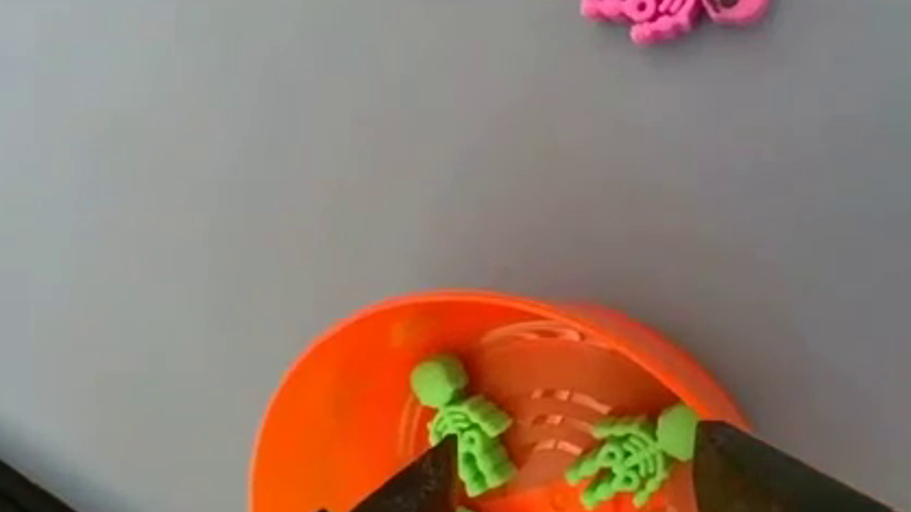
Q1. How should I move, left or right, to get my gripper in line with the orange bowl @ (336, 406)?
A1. From what I can see, left.

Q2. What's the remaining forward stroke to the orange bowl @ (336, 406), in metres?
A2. Roughly 0.051 m ahead of the tips.

